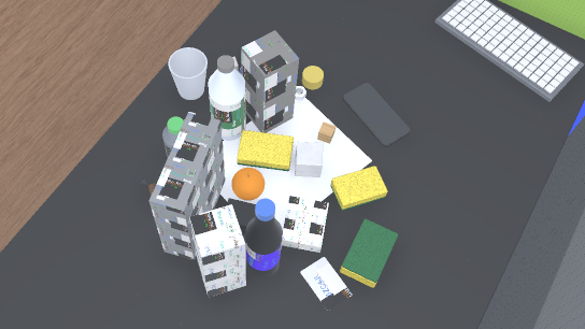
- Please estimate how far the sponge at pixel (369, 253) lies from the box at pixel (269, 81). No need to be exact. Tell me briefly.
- My estimate is 1 foot.
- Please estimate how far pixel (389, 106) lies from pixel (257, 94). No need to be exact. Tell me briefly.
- My estimate is 1 foot.
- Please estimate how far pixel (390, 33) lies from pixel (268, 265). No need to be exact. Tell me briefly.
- My estimate is 2 feet.
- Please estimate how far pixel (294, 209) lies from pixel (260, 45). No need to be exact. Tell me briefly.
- My estimate is 1 foot.
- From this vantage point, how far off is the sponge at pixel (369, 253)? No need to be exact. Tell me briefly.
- About 4 feet from the camera.
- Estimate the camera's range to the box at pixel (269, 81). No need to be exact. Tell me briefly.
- I'd say 4 feet.
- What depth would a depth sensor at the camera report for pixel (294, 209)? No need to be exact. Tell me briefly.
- Estimated at 4 feet.
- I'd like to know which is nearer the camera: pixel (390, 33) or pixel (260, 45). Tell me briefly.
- Pixel (260, 45) is closest.
